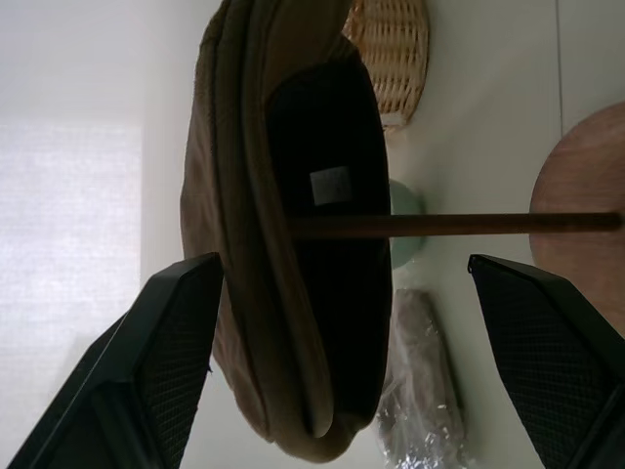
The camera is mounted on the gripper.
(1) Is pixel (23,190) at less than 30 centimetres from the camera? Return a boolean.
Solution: false
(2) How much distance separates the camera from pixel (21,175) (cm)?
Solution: 65.9 centimetres
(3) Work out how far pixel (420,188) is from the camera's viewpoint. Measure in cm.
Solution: 47.3 centimetres
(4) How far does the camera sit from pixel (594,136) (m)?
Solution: 0.227 metres
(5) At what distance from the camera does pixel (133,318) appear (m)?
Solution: 0.065 metres
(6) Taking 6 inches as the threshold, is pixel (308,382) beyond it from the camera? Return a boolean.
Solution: false
